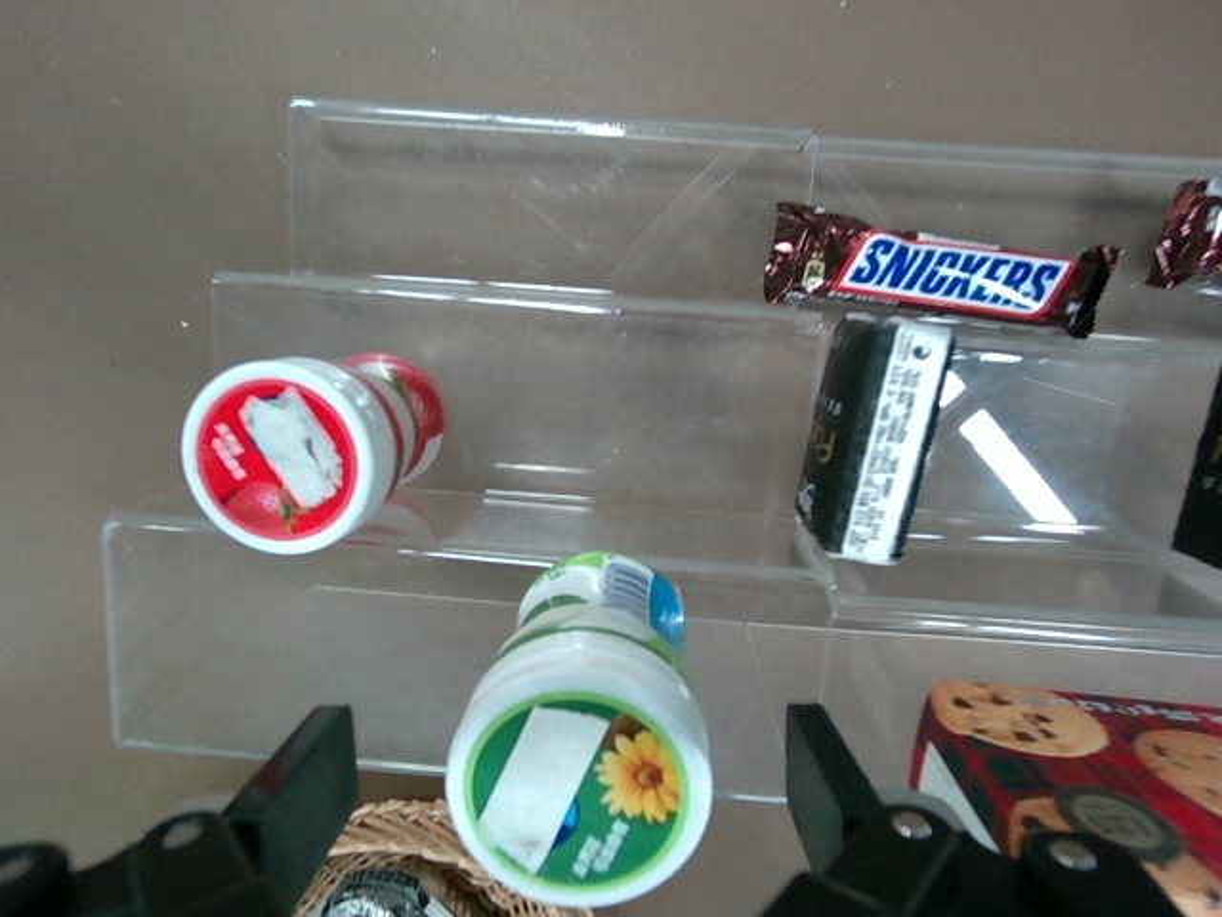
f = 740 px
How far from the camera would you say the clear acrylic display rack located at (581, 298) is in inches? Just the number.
14.1
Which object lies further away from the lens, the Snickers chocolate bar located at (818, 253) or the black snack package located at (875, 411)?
Snickers chocolate bar
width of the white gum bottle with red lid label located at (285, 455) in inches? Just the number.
2.1
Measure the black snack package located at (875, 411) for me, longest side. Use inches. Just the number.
3.0
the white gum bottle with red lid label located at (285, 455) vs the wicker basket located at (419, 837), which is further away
wicker basket
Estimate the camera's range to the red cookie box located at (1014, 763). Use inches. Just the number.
7.3
